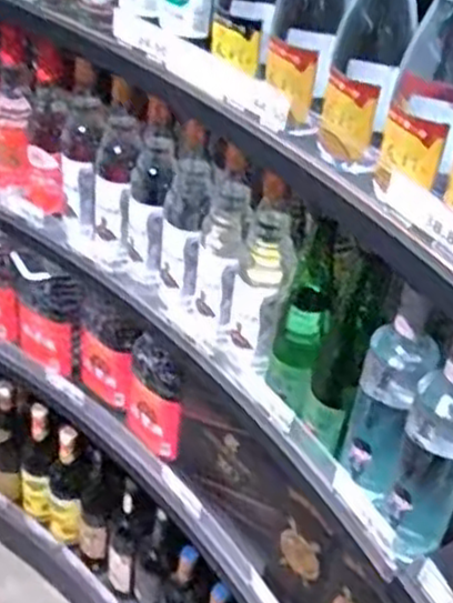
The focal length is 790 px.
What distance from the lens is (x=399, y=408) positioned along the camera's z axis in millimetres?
766

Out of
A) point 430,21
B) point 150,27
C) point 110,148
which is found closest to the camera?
point 430,21

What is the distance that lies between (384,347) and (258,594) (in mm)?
495

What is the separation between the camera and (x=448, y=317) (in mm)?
702

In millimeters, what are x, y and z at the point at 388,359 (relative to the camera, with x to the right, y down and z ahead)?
(157, 56, 771)

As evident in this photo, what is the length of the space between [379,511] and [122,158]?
1.774 ft

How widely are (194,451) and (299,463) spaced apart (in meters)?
0.313

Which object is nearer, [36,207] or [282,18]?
[282,18]

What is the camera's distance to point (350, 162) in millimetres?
714

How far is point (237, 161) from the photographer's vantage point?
88.8 cm

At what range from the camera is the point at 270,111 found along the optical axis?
2.484 feet

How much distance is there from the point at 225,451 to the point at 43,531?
0.633 meters

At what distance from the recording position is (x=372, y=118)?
673 millimetres

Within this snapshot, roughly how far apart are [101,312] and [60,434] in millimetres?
285

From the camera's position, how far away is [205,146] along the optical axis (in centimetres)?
91.7

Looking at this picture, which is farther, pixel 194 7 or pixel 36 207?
pixel 36 207

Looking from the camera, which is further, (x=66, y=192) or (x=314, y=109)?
(x=66, y=192)

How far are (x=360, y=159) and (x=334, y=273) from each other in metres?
0.177

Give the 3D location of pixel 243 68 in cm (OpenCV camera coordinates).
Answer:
(1.7, -23.6, 77.8)

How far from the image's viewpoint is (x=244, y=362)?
979 millimetres

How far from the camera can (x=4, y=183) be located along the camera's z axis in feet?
3.901

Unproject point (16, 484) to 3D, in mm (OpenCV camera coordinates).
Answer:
(-415, 359, 1621)

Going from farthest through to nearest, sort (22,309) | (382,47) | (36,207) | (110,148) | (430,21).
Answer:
1. (22,309)
2. (36,207)
3. (110,148)
4. (382,47)
5. (430,21)
